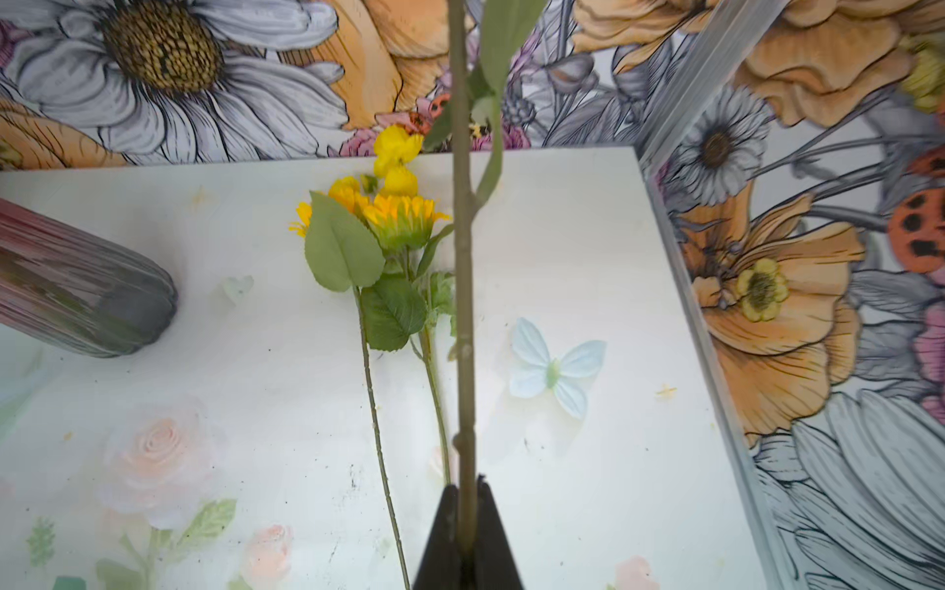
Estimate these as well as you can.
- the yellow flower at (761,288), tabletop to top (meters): 0.07
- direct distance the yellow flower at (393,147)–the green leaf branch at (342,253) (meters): 0.18
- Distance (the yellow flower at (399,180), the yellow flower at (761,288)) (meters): 0.42
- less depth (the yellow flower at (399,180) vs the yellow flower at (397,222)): yellow flower at (397,222)
